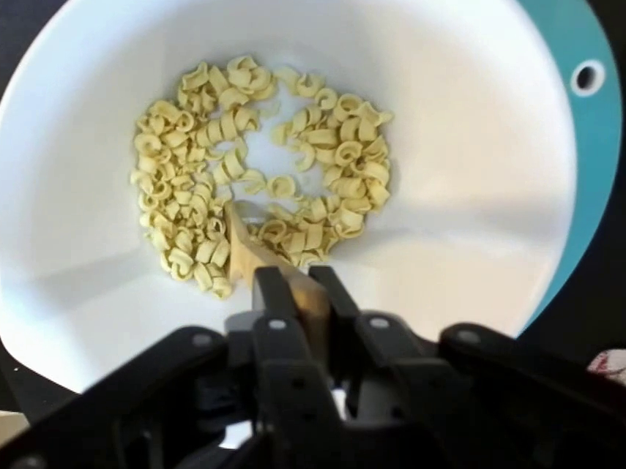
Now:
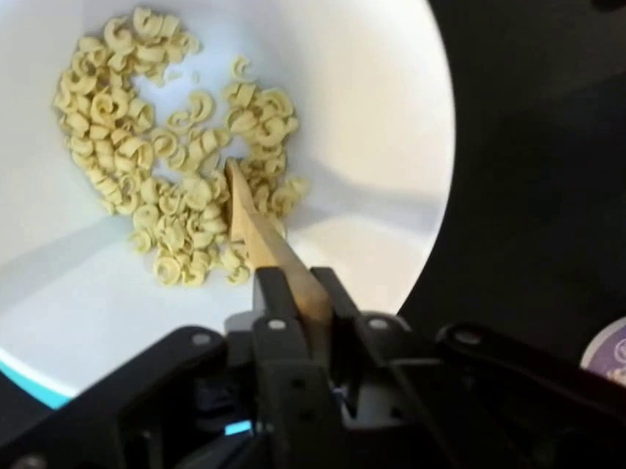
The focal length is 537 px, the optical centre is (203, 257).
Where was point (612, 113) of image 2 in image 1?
out of view
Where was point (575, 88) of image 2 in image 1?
out of view
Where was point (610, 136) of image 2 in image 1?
out of view
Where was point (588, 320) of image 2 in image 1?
out of view
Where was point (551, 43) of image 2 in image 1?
out of view
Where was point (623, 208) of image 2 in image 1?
out of view
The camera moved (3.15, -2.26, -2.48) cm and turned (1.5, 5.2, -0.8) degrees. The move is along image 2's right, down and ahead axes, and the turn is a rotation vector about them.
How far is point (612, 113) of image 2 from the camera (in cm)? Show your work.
Match in image 1: out of view, so can't triangulate
Estimated depth: about 40.7 cm
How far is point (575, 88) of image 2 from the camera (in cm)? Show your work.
Match in image 1: out of view, so can't triangulate
Estimated depth: about 40.1 cm
